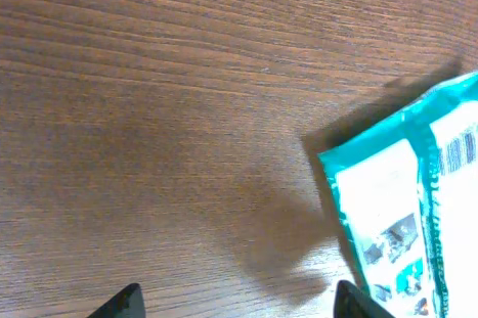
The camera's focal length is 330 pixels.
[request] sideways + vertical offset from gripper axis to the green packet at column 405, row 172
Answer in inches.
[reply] right 4.8, then down 1.1
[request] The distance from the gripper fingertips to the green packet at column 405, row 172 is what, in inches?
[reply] 7.7
